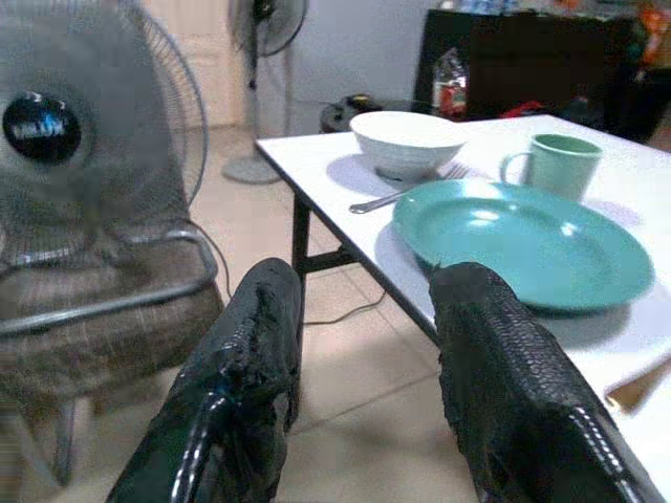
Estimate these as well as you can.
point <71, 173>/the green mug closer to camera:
the green mug
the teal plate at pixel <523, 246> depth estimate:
436 millimetres
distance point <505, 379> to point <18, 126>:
688 millimetres
